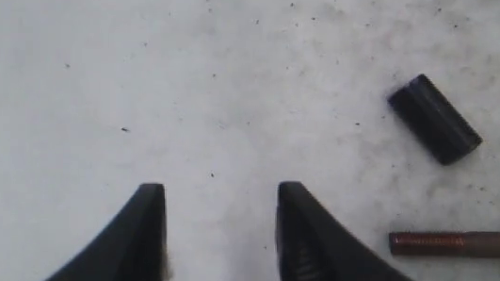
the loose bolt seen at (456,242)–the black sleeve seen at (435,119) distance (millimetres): 48
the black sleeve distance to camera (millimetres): 176
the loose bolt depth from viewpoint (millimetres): 177
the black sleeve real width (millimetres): 18
